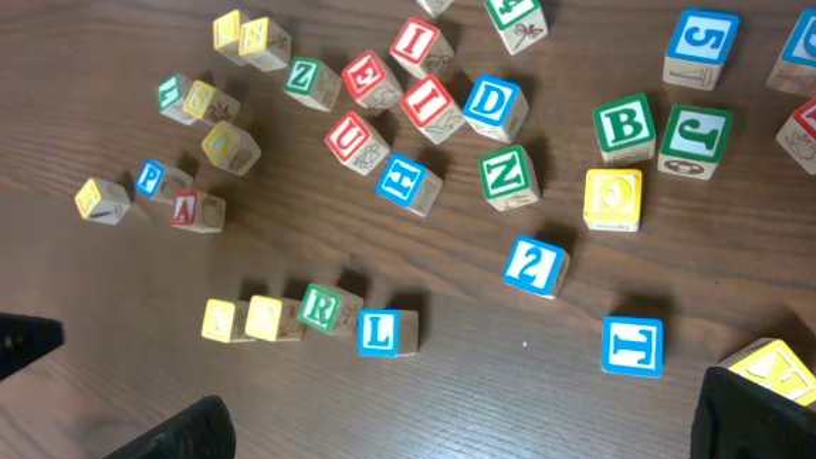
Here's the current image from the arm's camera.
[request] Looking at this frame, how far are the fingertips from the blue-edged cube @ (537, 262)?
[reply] 0.185 meters
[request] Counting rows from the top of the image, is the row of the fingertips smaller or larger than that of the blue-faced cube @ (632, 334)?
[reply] larger
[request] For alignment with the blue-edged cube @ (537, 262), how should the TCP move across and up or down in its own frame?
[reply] right 0.050 meters, then down 0.046 meters
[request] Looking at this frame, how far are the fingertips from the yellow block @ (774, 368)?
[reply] 0.202 meters
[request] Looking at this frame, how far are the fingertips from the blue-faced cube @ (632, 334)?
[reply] 0.180 meters
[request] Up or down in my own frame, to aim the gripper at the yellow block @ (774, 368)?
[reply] down
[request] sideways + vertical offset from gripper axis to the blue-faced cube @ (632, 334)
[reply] right 0.097 meters, then down 0.070 meters
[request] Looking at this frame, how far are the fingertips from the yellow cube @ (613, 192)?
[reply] 0.202 meters
